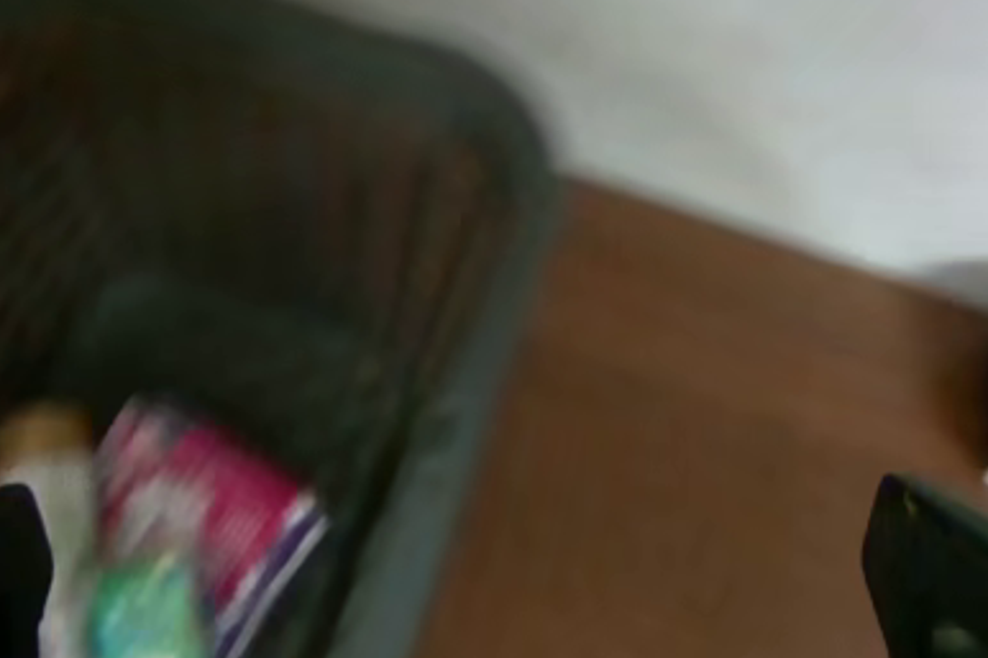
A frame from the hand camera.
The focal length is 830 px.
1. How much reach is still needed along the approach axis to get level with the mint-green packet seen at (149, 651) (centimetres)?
Roughly 18.2 centimetres
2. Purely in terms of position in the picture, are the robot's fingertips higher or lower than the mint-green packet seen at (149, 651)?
Higher
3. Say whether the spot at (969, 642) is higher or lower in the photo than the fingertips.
Lower
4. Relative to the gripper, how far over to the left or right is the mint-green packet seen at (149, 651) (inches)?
5.6 inches to the left
